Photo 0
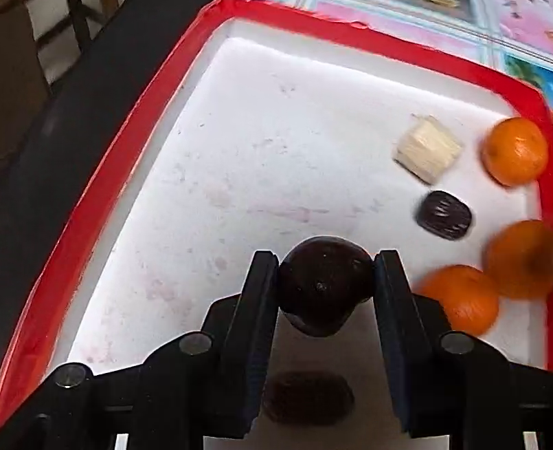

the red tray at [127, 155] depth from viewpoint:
17 cm
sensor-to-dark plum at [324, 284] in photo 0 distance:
11 cm
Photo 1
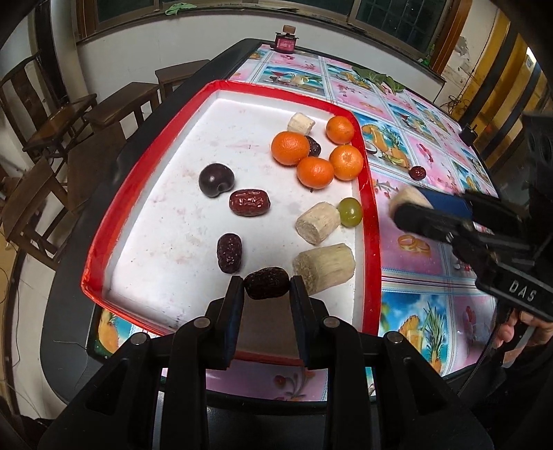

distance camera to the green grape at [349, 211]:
17 cm
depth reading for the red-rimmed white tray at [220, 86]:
25 cm
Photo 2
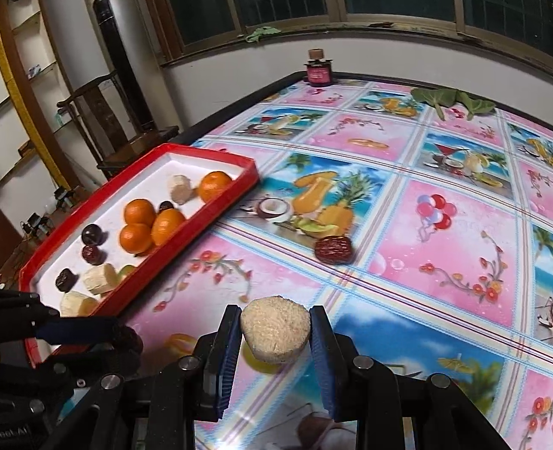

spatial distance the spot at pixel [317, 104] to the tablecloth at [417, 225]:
33 cm
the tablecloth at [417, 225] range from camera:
20 cm
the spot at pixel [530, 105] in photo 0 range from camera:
21 cm
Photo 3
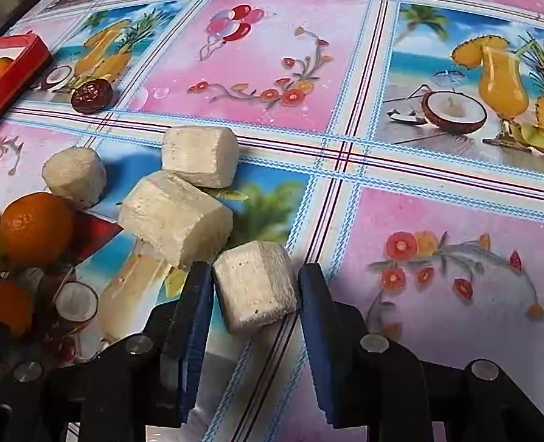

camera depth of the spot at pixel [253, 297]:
11 cm
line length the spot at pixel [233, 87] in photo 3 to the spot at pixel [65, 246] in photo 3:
12 cm
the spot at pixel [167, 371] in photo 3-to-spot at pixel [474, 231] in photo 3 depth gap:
6 cm
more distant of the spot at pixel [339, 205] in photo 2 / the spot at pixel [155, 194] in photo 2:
the spot at pixel [155, 194] in photo 2
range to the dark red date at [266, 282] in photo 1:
12 cm
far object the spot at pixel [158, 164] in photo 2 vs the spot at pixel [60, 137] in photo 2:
the spot at pixel [60, 137] in photo 2
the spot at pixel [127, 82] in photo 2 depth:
137 cm
